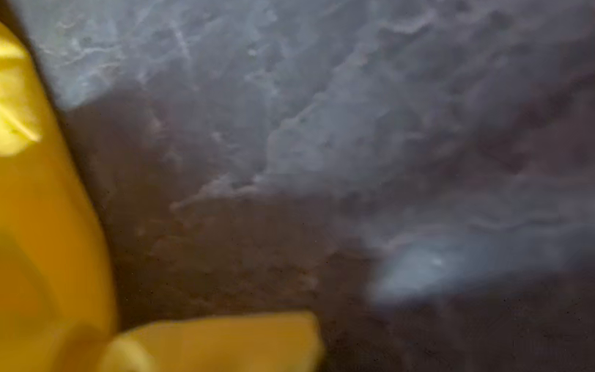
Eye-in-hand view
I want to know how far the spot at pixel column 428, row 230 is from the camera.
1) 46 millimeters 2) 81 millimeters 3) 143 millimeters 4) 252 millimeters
2
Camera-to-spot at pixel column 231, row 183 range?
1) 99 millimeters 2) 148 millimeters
1
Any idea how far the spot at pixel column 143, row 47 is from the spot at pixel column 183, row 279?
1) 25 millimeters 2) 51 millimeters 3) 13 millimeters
2
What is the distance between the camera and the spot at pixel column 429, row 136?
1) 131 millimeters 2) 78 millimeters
2
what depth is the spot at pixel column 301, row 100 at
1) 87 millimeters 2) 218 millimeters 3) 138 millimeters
1
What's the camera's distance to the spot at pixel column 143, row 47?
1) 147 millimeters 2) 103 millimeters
2
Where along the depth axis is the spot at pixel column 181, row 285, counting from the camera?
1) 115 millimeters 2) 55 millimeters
1
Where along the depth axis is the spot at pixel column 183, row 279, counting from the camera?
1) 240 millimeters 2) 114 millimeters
2
